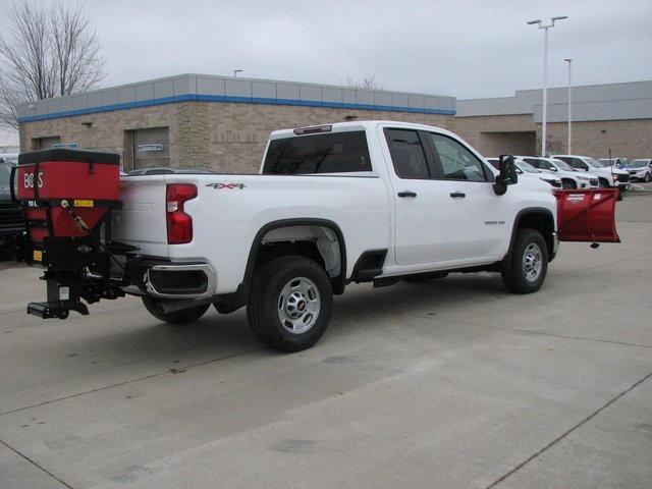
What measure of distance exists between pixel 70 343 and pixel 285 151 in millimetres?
3039

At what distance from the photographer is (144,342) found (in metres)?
6.69

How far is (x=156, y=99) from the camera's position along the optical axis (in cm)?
2636

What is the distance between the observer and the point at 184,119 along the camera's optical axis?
25.2 metres

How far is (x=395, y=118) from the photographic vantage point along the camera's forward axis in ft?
105

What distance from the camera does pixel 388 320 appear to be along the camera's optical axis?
7.40 metres

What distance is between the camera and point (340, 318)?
24.9 feet

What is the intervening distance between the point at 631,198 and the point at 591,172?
2.14 meters

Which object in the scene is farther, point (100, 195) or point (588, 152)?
point (588, 152)

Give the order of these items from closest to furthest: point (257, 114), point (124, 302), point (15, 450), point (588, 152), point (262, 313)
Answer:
point (15, 450)
point (262, 313)
point (124, 302)
point (257, 114)
point (588, 152)

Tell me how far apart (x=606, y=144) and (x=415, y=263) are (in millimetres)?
53132

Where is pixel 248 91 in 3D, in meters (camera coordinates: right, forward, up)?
(-2.98, 26.39, 5.86)

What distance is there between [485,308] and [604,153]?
51.7m

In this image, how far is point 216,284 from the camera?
17.7ft

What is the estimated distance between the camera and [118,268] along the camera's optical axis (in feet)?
18.8

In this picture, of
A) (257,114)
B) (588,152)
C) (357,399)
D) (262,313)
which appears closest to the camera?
(357,399)

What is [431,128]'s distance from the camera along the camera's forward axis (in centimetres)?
757

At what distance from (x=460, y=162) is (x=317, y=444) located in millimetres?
4602

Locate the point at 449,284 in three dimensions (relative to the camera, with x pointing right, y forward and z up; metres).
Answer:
(1.74, 9.69, -0.56)

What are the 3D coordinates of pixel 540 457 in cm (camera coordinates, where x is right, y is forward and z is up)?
(119, 384, -119)

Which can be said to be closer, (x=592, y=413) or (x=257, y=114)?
(x=592, y=413)

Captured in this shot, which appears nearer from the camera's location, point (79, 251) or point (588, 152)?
point (79, 251)

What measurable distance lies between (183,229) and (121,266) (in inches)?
32.0
